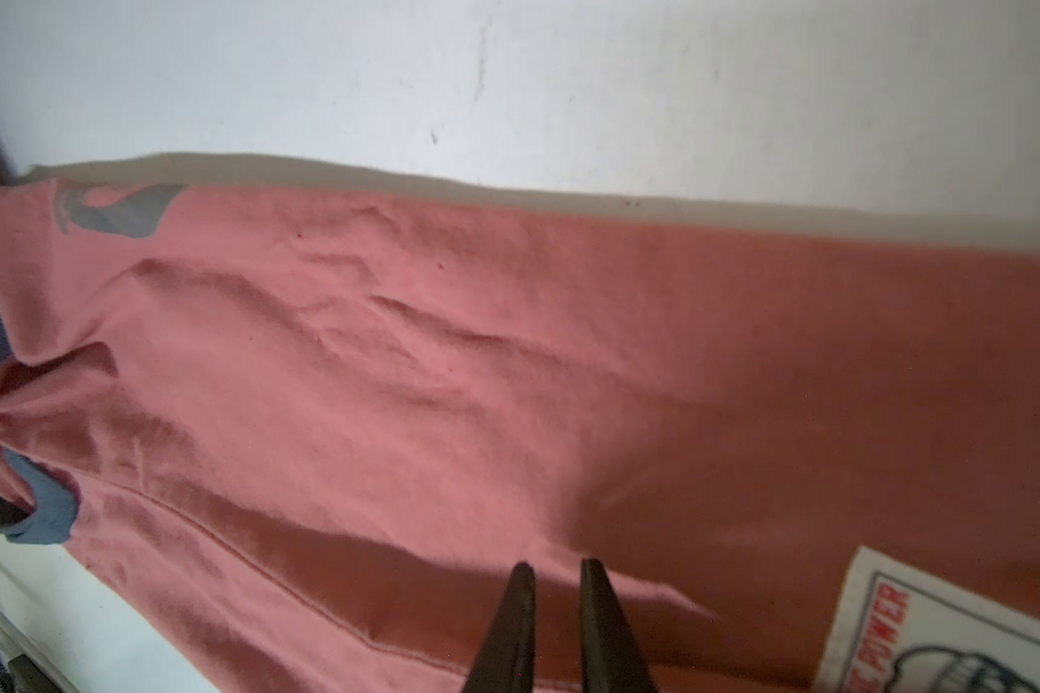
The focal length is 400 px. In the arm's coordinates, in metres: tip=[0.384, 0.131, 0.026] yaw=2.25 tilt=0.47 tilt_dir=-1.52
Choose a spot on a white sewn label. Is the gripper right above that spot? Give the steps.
White sewn label: pixel (967, 641)
Spot straight below the gripper: (549, 585)
Error right in the image: about 0.077 m
Error up in the image: about 0.007 m (as if seen from straight overhead; perspective puts the point's pixel below the landing spot)
Image right, in the arm's axes = (cos(yaw), sin(yaw)) = (cos(2.25), sin(2.25)) = (-0.628, 0.778)
Image up, in the arm's axes = (-sin(yaw), cos(yaw)) = (-0.778, -0.628)
Move = error right * image right + error up * image up = 0.077 * (-0.628, 0.778) + 0.007 * (-0.778, -0.628) = (-0.054, 0.056) m
New position = tip + move = (0.384, 0.131) + (-0.054, 0.056) = (0.330, 0.187) m
Distance to move = sqrt((-0.054)^2 + 0.056^2) = 0.078 m
Lined up (within 0.02 m)? 0.078 >= 0.02, so no
